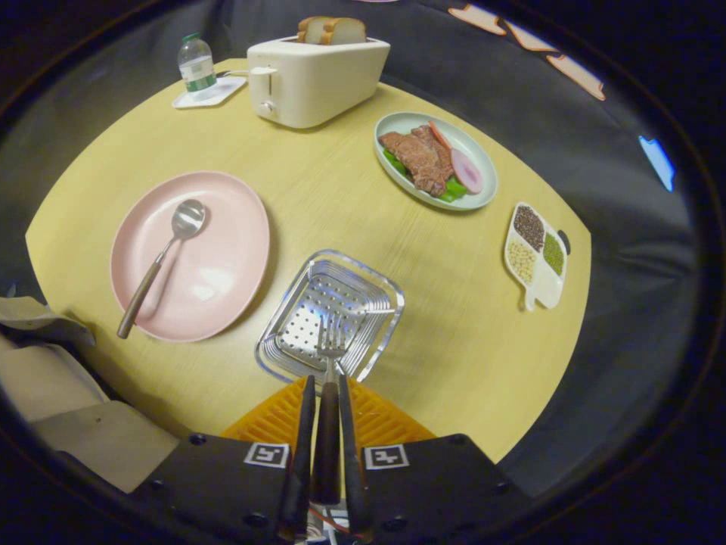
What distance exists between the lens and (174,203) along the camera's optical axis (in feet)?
0.774

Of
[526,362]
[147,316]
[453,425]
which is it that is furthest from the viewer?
[526,362]

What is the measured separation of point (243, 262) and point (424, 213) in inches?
9.27

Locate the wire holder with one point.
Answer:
(380, 291)

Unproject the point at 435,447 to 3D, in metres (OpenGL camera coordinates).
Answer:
(0.027, -0.068, -0.061)

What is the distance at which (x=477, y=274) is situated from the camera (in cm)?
31.4

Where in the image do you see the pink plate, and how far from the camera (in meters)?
[228,249], 0.249 meters

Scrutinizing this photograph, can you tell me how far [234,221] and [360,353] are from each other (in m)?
0.226

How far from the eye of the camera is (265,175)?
0.935ft

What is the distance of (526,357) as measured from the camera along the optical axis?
311mm

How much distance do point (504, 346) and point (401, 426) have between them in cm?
29.6

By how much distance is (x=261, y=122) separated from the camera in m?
0.299

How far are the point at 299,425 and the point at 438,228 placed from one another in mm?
299

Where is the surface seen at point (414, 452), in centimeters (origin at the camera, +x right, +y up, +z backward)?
(1.9, -6.8, -6.0)

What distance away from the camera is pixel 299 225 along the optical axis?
0.282m

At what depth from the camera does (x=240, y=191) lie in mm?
244

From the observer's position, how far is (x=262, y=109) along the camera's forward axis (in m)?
0.255

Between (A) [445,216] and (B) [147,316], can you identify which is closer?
(B) [147,316]

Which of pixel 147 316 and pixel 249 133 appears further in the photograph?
pixel 249 133
